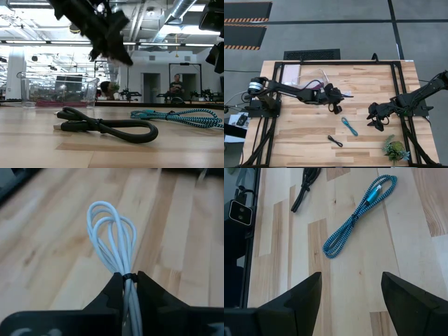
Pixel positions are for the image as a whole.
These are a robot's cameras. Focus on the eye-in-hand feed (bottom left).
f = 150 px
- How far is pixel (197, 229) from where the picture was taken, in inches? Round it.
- about 12 inches
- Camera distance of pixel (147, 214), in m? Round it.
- about 0.32 meters
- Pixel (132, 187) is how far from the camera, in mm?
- about 378 millimeters
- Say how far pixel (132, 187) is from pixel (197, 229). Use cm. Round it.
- about 18 centimeters
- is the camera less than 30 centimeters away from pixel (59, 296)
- yes
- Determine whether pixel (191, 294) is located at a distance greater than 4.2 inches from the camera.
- yes
